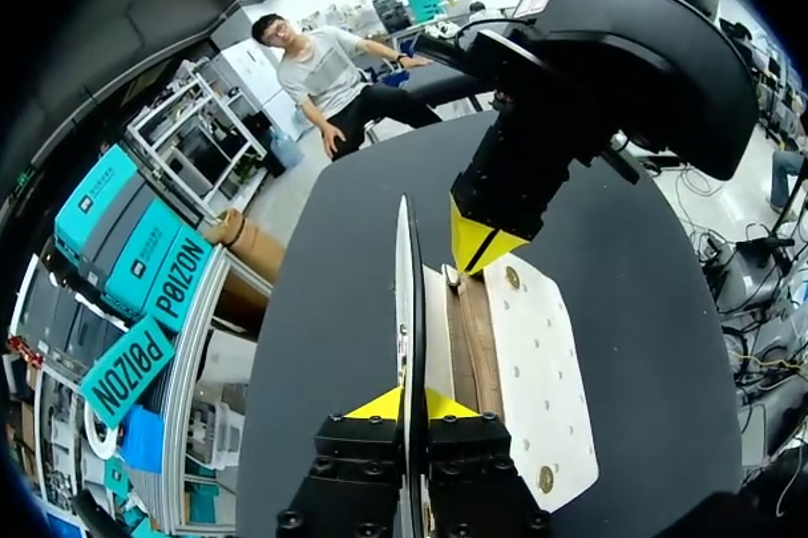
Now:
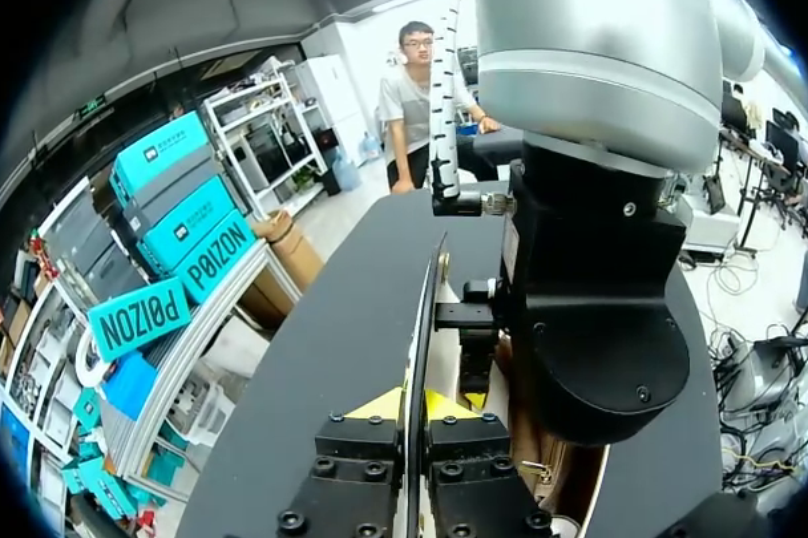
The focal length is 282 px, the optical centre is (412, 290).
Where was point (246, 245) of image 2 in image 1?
[204, 256]
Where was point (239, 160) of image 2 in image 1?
[177, 171]
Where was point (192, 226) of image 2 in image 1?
[146, 258]
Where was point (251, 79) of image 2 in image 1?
[169, 88]
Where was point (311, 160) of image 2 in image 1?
[248, 148]
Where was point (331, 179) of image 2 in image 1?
[273, 161]
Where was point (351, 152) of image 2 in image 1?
[286, 127]
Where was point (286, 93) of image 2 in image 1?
[207, 91]
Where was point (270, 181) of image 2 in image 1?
[213, 181]
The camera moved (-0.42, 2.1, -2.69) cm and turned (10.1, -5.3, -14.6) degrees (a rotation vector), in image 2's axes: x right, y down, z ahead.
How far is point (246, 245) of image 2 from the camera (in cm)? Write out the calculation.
Same point in image 1: (204, 256)
Lens distortion: too large to triangulate
Estimated depth: about 90.3 cm
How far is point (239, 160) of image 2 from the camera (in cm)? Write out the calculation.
Same point in image 1: (177, 171)
Lens distortion: too large to triangulate
Estimated depth: about 229.6 cm
